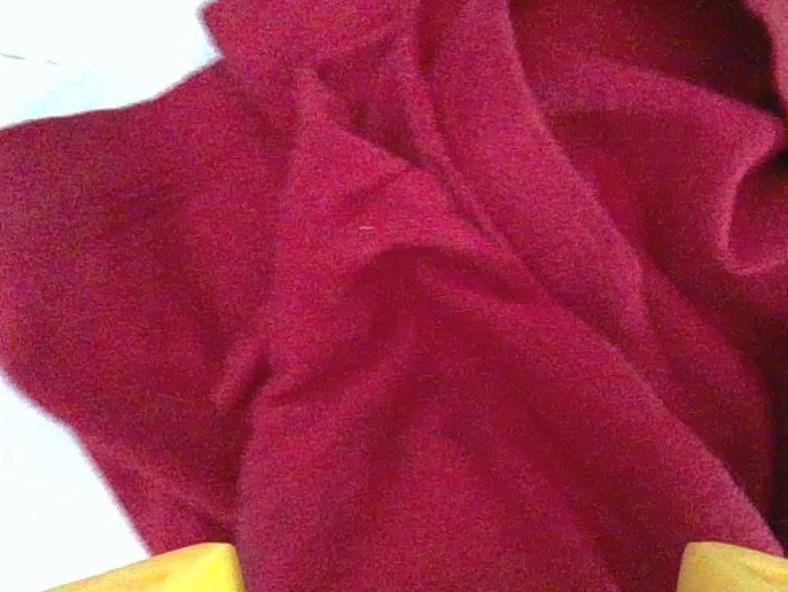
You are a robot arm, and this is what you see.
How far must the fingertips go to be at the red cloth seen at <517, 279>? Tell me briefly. Measured at the fingertips, my distance to the red cloth seen at <517, 279> is 0.05 metres.
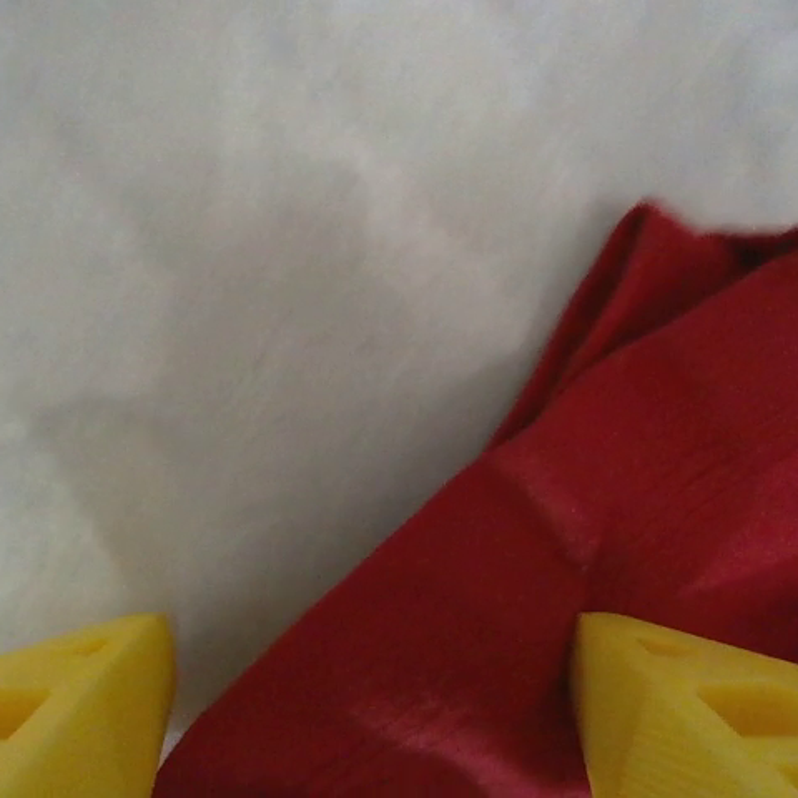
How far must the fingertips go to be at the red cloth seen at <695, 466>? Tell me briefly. Measured at the fingertips, my distance to the red cloth seen at <695, 466> is 0.05 metres.
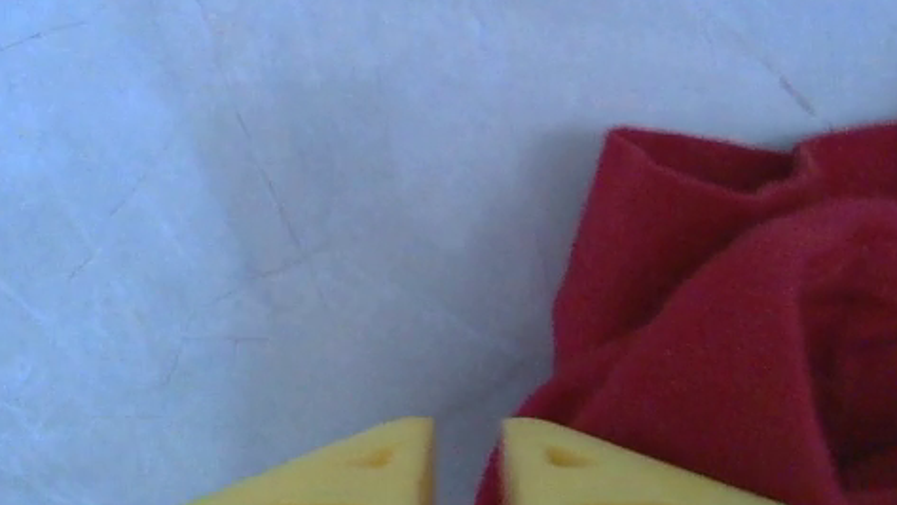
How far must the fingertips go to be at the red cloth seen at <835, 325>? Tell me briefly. Measured at the fingertips, my distance to the red cloth seen at <835, 325> is 0.07 metres.
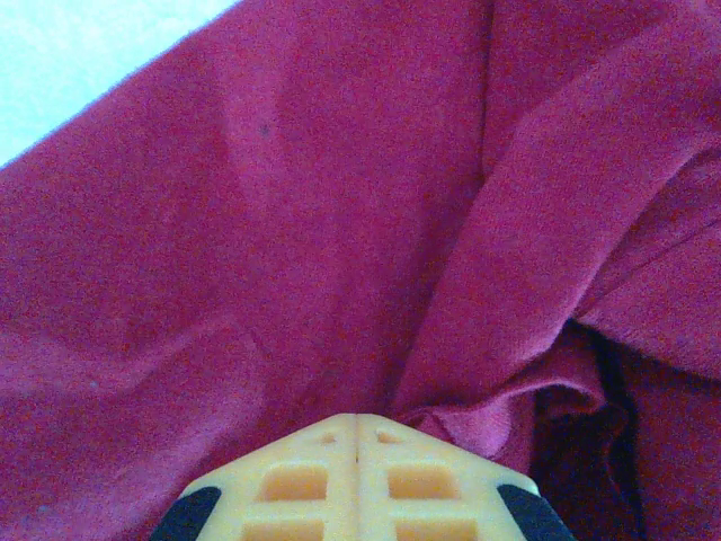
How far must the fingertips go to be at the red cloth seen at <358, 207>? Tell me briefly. Measured at the fingertips, my distance to the red cloth seen at <358, 207> is 0.06 metres.
